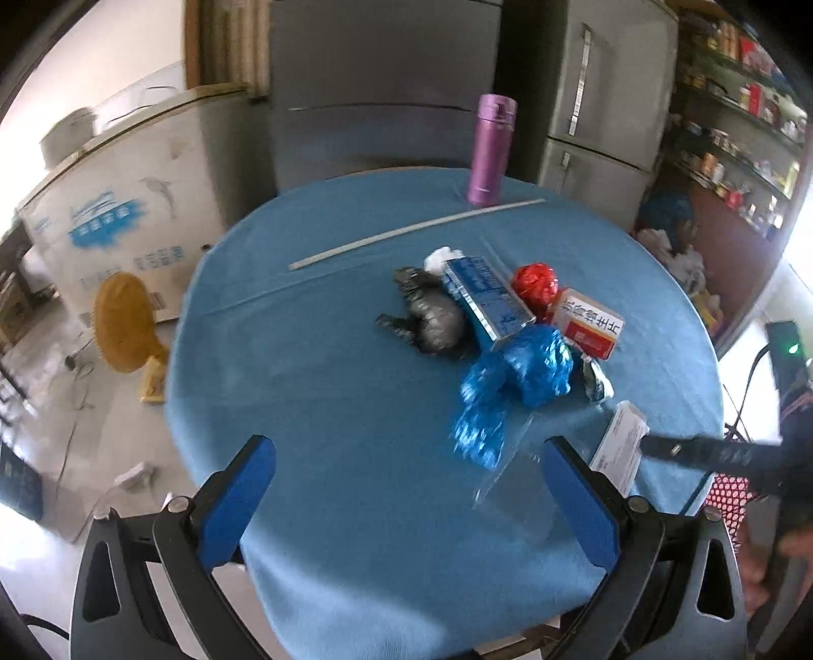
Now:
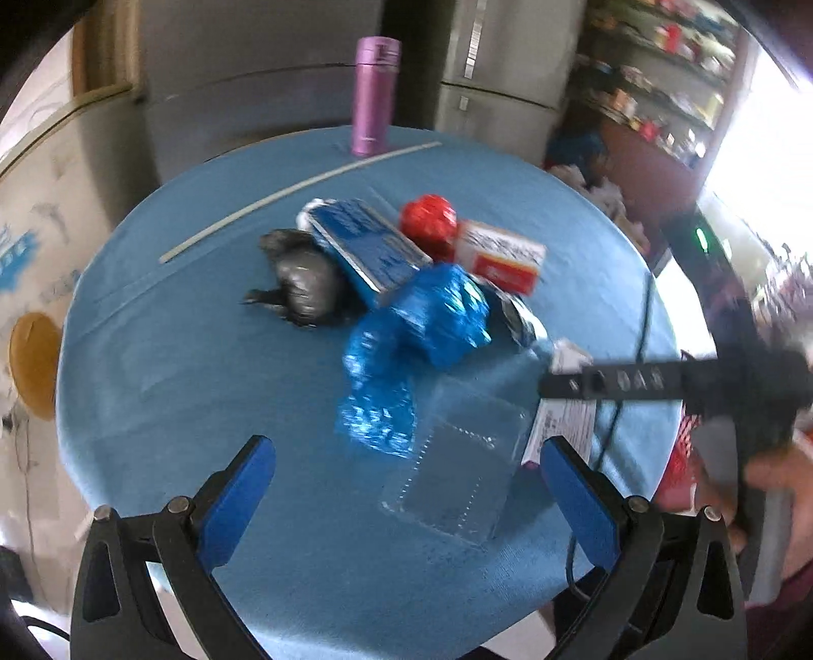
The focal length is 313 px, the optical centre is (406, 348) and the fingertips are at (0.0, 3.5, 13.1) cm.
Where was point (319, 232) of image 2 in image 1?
[453, 282]
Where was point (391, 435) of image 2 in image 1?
[483, 451]
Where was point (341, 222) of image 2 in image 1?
[470, 276]
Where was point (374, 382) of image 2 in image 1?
[480, 408]
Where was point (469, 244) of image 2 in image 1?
[565, 311]
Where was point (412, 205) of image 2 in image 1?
[525, 270]
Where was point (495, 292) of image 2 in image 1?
[579, 353]
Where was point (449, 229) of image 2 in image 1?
[552, 296]
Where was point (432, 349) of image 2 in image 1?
[527, 390]
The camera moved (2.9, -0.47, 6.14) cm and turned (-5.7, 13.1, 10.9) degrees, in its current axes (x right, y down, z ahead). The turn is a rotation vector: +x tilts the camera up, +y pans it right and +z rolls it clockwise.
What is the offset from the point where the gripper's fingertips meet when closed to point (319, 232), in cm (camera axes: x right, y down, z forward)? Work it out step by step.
In image 1: (453, 282)
Lens distortion: too large to triangulate
Depth ≈ 21.3 cm
Right of the camera ≈ -6.4 cm
Down from the camera ≈ -8.5 cm
Offset = (right, down, depth) - fingertips = (-6.4, -8.5, 21.3) - (0.0, 3.5, 13.1) = (-6.4, -12.0, 8.2) cm
Is that point where the fingertips would close? no
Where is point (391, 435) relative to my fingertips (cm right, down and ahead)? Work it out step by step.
In image 1: (483, 451)
Lens distortion: too large to triangulate
Depth ≈ 17.7 cm
Right of the camera ≈ -0.9 cm
Down from the camera ≈ 5.1 cm
Offset = (right, down, depth) - fingertips = (-0.9, 5.1, 17.7) - (0.0, 3.5, 13.1) = (-0.9, 1.6, 4.6) cm
Is that point where the fingertips would close? no
